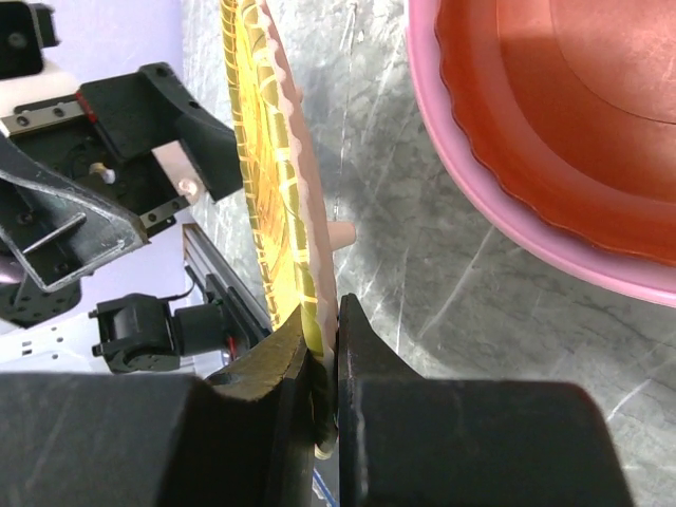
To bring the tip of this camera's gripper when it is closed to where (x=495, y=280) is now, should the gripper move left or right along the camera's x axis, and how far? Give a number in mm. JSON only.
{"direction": "right", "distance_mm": 69}

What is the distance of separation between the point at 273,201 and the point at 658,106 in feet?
0.503

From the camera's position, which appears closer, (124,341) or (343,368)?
(343,368)

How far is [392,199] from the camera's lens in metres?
0.231

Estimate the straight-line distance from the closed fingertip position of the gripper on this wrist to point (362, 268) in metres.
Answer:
0.116

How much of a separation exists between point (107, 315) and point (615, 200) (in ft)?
1.613

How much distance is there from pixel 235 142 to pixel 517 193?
0.592ft

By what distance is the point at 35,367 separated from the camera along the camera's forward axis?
0.411 m

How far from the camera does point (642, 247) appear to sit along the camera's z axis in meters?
0.106

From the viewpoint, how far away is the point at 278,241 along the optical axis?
20.8 cm

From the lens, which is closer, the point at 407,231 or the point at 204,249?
the point at 407,231

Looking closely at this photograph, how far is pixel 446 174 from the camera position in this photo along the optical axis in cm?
19.4

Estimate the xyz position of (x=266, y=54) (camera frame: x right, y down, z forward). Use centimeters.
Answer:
(-2.1, -5.3, 11.1)

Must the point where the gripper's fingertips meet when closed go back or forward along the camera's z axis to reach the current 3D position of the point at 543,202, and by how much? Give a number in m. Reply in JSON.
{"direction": "back", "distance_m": 0.018}

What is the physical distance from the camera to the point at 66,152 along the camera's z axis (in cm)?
24.8

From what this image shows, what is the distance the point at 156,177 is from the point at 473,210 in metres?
0.215

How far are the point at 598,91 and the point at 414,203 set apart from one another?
0.331ft

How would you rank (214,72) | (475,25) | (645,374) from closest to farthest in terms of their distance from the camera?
(645,374) → (475,25) → (214,72)

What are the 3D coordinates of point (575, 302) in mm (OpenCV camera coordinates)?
(82, 18, 147)

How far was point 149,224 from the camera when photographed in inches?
10.51

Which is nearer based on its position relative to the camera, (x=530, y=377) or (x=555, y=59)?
(x=555, y=59)

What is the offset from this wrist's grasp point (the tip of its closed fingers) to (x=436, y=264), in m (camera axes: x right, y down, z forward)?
(0.050, -0.012, 0.057)

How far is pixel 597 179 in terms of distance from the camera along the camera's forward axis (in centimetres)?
13.0

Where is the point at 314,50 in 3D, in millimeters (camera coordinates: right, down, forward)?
(-22, -140, 288)

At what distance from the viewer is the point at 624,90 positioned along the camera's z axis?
121mm

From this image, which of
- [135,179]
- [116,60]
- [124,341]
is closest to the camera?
[135,179]

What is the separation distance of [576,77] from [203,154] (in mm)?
222
